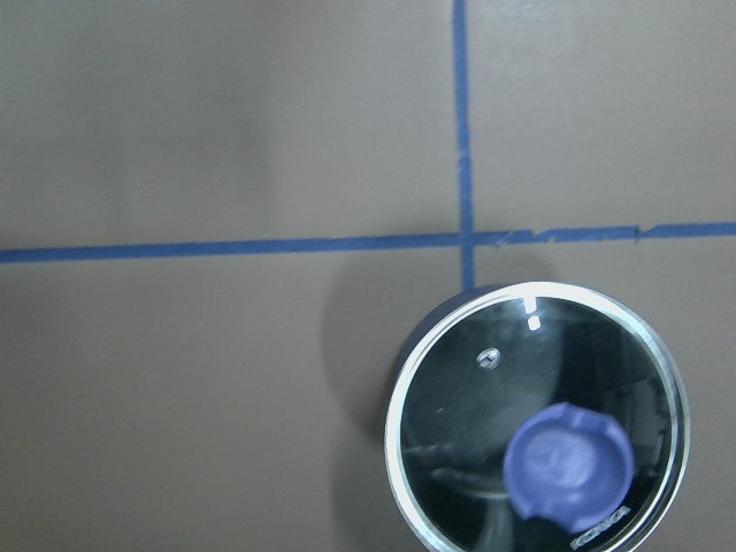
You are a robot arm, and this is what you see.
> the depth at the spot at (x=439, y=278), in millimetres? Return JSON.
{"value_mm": 392}
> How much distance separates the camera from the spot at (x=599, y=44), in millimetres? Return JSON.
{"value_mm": 387}
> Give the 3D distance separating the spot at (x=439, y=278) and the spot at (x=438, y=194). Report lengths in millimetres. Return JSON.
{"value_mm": 61}
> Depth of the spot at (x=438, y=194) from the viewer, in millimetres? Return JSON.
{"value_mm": 390}
